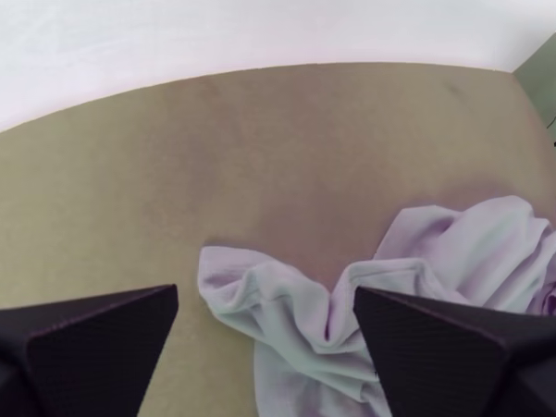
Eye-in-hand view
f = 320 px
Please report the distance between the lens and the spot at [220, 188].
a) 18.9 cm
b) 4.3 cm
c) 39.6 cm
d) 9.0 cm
a)
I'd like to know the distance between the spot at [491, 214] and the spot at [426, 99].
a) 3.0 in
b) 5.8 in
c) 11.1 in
b)
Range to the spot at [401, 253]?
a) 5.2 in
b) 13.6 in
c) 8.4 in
c)
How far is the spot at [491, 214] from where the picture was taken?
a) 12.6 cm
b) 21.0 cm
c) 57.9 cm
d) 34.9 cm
b)
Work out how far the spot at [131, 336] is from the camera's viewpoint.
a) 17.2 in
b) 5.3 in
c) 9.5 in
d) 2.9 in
d)
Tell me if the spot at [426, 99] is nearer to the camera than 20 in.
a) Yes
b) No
a)
